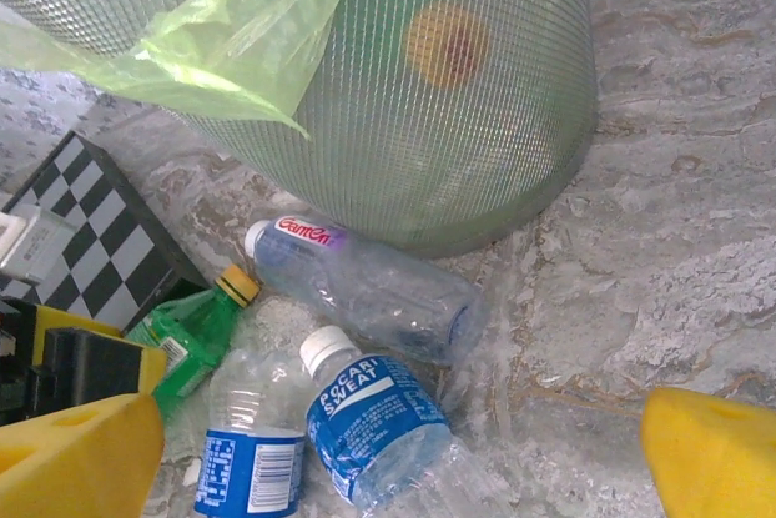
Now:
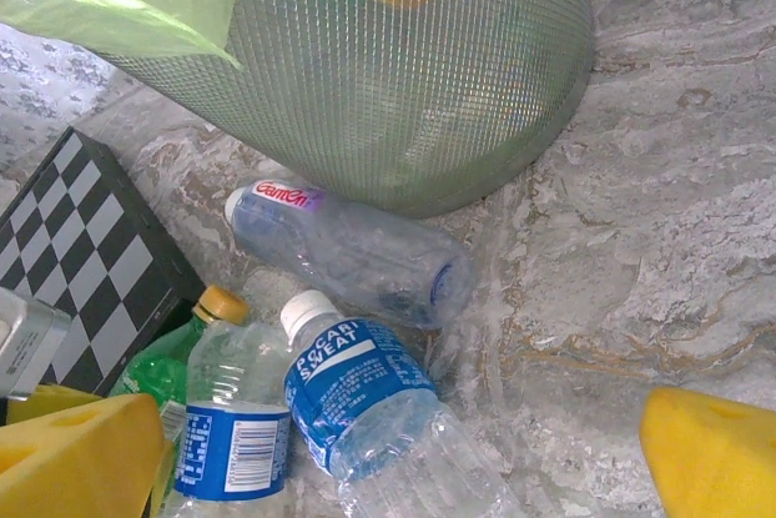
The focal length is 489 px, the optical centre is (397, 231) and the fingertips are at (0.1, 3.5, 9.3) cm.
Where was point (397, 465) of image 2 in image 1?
[418, 497]
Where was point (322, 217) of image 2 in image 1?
[345, 257]
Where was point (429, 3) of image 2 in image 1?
[469, 83]
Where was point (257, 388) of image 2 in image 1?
[275, 413]
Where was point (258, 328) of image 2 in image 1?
[275, 357]
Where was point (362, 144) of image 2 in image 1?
[387, 193]
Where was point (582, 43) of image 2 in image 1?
[588, 109]
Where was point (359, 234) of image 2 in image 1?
[382, 274]
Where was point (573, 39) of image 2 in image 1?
[581, 107]
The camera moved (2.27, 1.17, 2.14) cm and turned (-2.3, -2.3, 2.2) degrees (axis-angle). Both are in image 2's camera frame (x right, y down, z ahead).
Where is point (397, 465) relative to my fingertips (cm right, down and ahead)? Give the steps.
Same point in image 1: (418, 497)
Lens distortion: small
Without the rotation = (418, 497) rotated by (2.3, 2.3, -2.2) degrees = (447, 471)
Disparity in x = 447 - 397 = 50 px
Pixels from centre = 447 - 397 = 50 px
Depth = (focal length × move right - pixels from centre × move ahead) / disparity = (489 × 2.27 - 50 × 2.14) / 50 = (1110.03 - 107) / 50 = 1003.03 / 50 = 20.1 cm
Right of the camera = (x - centre x) × depth / focal length = (397 - 397) × 20.1 / 489 = 0.0 cm
Down from the camera = (y - centre y) × depth / focal length = (465 - 231) × 20.1 / 489 = 9.6 cm
Offset = (right, down, depth) - fingertips = (0.0, 9.6, 20.1) - (0.1, 3.5, 9.3) = (-0.1, 6.1, 10.8) cm
If I closed now, would that point be between the fingertips? no
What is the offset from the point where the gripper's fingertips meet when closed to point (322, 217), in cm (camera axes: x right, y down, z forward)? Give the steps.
Same point in image 1: (345, 257)
Lens distortion: small
Without the rotation = (345, 257) rotated by (2.3, 2.3, -2.2) degrees = (365, 239)
Disparity in x = 365 - 322 = 43 px
Pixels from centre = 365 - 397 = -32 px
Depth = (focal length × move right - pixels from centre × move ahead) / disparity = (489 × 2.27 - (-32) × 2.14) / 43 = (1110.03 - (-68.48)) / 43 = 1178.51 / 43 = 27.4 cm
Right of the camera = (x - centre x) × depth / focal length = (322 - 397) × 27.4 / 489 = -4.2 cm
Down from the camera = (y - centre y) × depth / focal length = (217 - 231) × 27.4 / 489 = -0.8 cm
Offset = (right, down, depth) - fingertips = (-4.2, -0.8, 27.4) - (0.1, 3.5, 9.3) = (-4.3, -4.3, 18.1) cm
If I closed now, would that point be between the fingertips? no
